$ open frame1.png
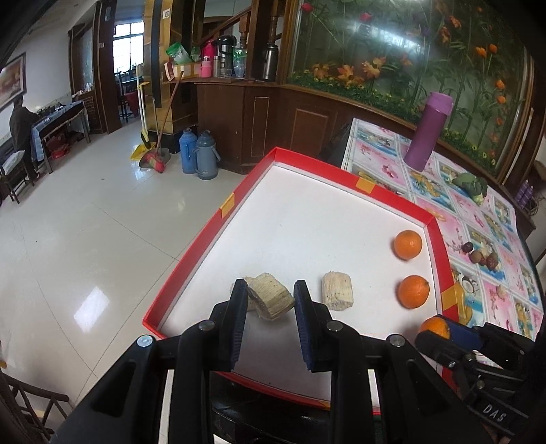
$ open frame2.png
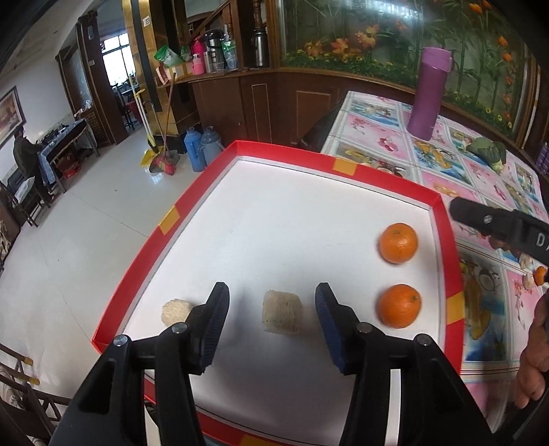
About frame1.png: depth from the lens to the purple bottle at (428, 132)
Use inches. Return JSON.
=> {"result_in": 13.9}
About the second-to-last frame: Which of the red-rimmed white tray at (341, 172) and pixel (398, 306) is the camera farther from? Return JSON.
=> {"result": "red-rimmed white tray at (341, 172)"}
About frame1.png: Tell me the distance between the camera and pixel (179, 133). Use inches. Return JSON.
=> {"result_in": 67.9}
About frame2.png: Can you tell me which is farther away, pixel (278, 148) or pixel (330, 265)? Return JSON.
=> {"result": "pixel (278, 148)"}
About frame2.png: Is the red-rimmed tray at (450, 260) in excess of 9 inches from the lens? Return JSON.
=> {"result": false}
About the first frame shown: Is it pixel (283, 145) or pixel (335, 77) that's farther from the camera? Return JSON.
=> {"result": "pixel (283, 145)"}
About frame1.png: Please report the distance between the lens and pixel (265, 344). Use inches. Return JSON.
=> {"result_in": 5.3}
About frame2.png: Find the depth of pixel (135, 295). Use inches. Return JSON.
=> {"result_in": 5.5}
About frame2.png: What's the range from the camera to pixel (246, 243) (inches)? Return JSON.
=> {"result_in": 7.1}
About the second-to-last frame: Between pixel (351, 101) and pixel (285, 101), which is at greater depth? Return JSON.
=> {"result": "pixel (285, 101)"}
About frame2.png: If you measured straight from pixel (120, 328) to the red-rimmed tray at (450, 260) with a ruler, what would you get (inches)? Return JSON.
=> {"result_in": 11.6}
